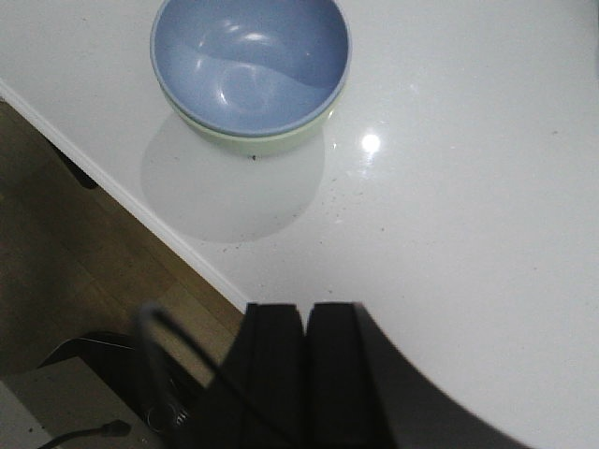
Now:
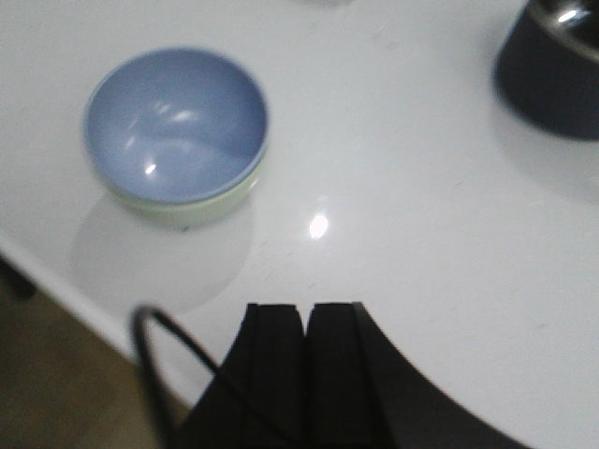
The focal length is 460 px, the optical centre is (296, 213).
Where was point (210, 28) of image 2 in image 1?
out of view
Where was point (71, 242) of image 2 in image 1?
[141, 162]
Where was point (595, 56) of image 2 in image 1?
out of view
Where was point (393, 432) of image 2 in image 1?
on the gripper
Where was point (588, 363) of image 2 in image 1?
out of view
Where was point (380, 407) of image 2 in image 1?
on the gripper
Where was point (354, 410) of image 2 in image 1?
on the gripper
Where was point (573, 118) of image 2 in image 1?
out of view
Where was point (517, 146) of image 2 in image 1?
out of view
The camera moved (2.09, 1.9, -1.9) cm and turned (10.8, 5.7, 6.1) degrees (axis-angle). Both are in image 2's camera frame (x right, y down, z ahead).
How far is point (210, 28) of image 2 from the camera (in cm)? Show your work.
Same point in image 1: out of view, so can't triangulate
Depth by eye ~ 51.9 cm
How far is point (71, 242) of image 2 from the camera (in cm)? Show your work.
Same point in image 1: (141, 162)
Lens distortion: small
Without the rotation = (141, 162) rotated by (-10.8, -5.7, -6.1) degrees = (88, 269)
Parallax in y = 269 - 242 = 27 px
Pixels from centre = 269 - 213 = 56 px
Depth = (focal length * move down - pixels from centre * move ahead) / parallax = (460 * 1.9 - 56 * (-1.9)) / 27 = (874 - (-106.4)) / 27 = 980.4 / 27 = 36.3 cm
